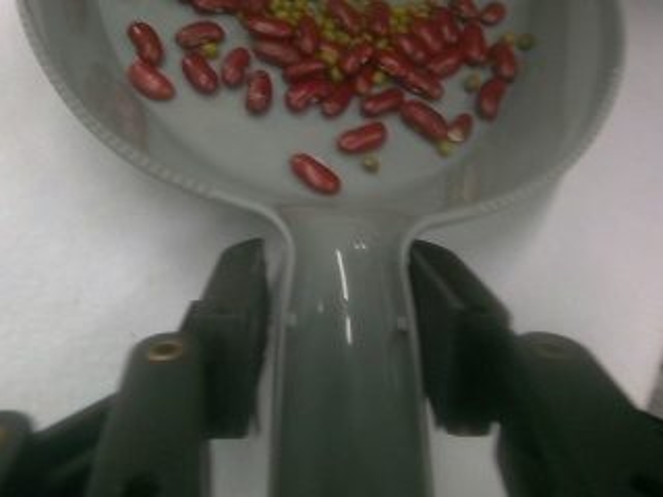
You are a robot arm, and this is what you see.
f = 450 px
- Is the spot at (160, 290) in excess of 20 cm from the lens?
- No
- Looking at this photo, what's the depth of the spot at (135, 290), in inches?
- 4.6 in
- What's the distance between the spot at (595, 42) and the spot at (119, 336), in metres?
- 0.159 m
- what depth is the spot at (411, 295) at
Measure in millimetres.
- 90 mm
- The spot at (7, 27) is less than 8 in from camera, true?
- Yes
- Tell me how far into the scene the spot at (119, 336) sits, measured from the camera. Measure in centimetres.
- 11.3 cm
